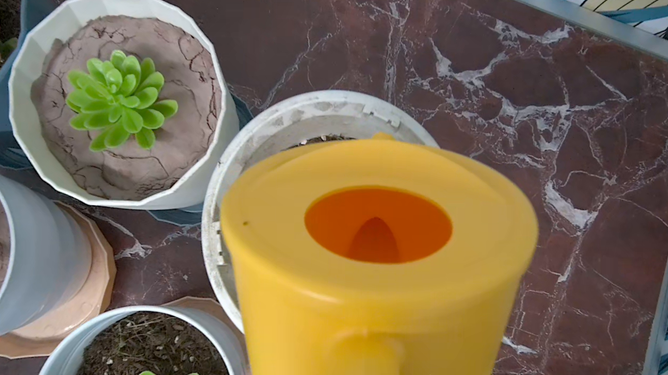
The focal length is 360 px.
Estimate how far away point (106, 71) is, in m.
0.23
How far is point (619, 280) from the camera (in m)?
0.40
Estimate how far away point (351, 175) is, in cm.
11.7
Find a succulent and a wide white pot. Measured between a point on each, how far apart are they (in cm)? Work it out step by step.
Succulent: pixel (115, 104), depth ≈ 23.2 cm
Wide white pot: pixel (97, 4), depth ≈ 24.5 cm
Offset across the image ≈ 7.1 cm
Depth offset = 24.5 − 23.2 = 1.3 cm
Total distance = √(offset across the image² + depth offset²) = √(7.1² + 1.3²) = 7.2 cm
